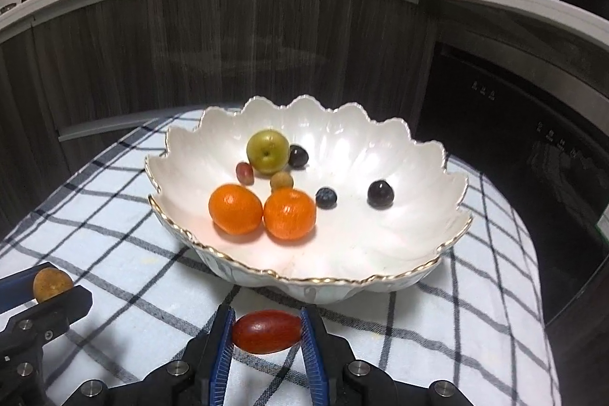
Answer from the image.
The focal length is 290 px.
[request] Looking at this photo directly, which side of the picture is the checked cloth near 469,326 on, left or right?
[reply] Right.
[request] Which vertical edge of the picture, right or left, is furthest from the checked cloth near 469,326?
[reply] Left.
